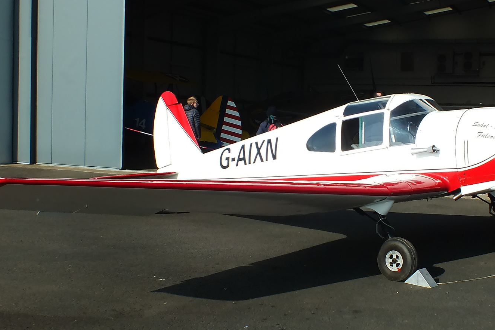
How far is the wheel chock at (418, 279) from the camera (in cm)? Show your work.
Opposite edges: (406, 279), (436, 286)
Actual size ≈ 29.0 cm
Size in pixels = √((436 - 406)² + (286 - 279)²) = 31 px
Focal length ≈ 530 px
Depth = focal length × actual size / size in pixels = 530 × 29.0 / 31 = 495.8 cm
